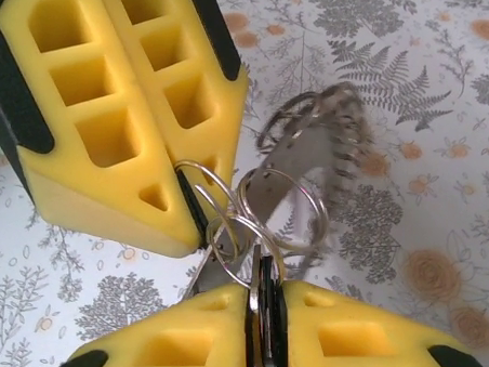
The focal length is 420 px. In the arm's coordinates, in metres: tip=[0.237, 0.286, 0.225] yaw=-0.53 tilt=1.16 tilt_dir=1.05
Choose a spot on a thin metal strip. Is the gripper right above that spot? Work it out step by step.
Thin metal strip: at (260, 337)
Where the gripper would land: (266, 301)
Gap right in the picture ≈ -0.002 m
Gap up in the picture ≈ -0.010 m
Picture right, in the arm's axes = (cos(yaw), sin(yaw)) = (cos(-0.53), sin(-0.53)) = (0.863, -0.506)
Picture up, in the arm's axes = (-sin(yaw), cos(yaw)) = (0.506, 0.863)
Move = gap right × picture right + gap up × picture up = -0.002 × (0.863, -0.506) + (-0.010) × (0.506, 0.863) = (-0.007, -0.008) m
Target = tip + move = (0.237, 0.286) + (-0.007, -0.008) = (0.230, 0.278) m
Length of the move = √((-0.007)² + (-0.008)²) = 0.011 m
Lined up (within 0.02 m)? 0.011 < 0.02, so yes
